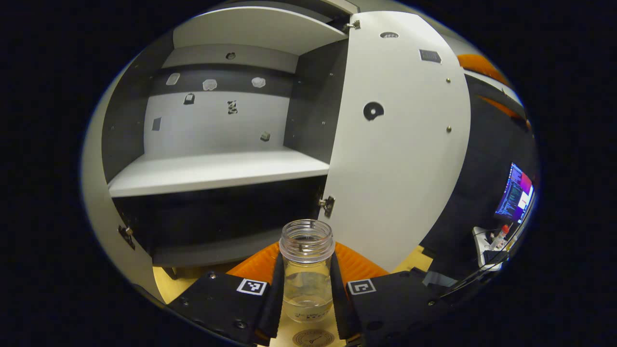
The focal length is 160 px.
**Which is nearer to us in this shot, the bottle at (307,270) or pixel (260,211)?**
the bottle at (307,270)

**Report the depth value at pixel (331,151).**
33.5 centimeters

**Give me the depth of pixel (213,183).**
18.9 centimeters

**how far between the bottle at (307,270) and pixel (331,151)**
28.4 centimeters

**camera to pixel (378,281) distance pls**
5.9 centimeters

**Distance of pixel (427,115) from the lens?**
15.4 centimeters

